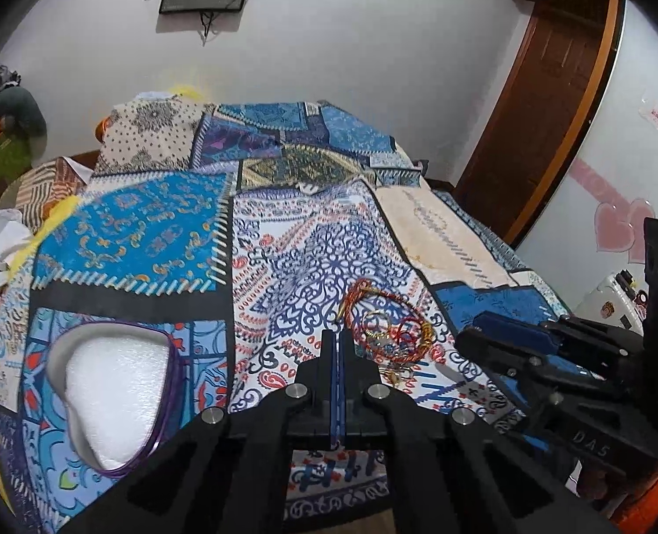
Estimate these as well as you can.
Is it the case that the surface at column 240, row 424 lies farther from the camera than the surface at column 455, row 95? Answer: no
Depth of the surface at column 235, row 94 from the viewer? Answer: Looks like 1.114 m.
The surface at column 369, row 295 or the surface at column 518, row 166, which one's closer? Answer: The closer one is the surface at column 369, row 295.
Find the distance between the surface at column 455, row 95 and the surface at column 518, row 166. Answer: ~0.671 m
Need to know the nearer one: the surface at column 423, row 154 or the surface at column 405, row 333. Answer: The surface at column 405, row 333, it seems.
